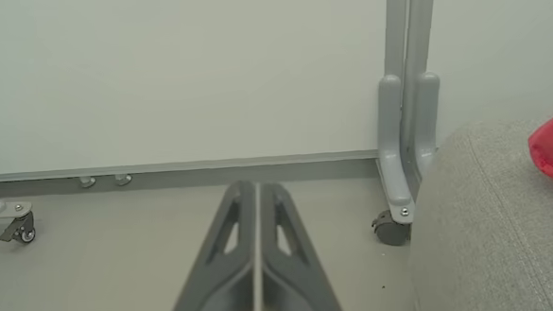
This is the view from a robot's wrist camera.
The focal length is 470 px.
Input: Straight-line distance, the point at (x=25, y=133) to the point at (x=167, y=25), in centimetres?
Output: Roughly 40.3 cm.
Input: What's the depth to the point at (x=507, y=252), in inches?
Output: Roughly 14.8 in.
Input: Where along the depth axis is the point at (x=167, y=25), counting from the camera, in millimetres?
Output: Roughly 811 mm.
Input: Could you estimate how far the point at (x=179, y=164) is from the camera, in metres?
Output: Roughly 0.972 m.
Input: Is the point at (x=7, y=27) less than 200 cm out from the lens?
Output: Yes.
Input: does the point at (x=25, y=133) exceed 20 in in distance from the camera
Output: Yes.
